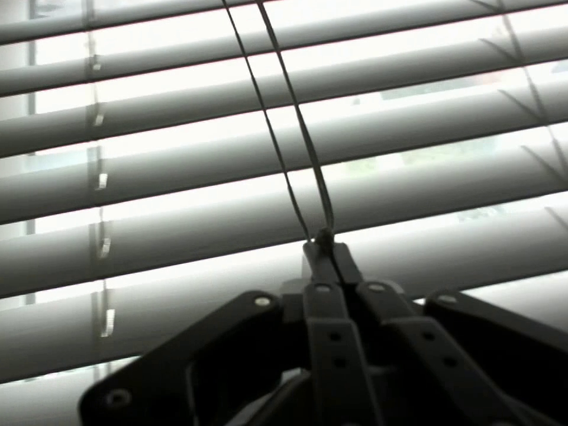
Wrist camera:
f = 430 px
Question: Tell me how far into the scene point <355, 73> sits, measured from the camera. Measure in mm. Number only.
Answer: 290

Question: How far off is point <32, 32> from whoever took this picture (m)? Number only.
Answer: 0.289

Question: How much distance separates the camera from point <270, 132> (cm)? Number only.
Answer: 27.4

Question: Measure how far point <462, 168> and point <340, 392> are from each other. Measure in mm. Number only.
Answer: 224

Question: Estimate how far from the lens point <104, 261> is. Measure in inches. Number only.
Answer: 9.3

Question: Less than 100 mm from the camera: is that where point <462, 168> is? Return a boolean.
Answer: false

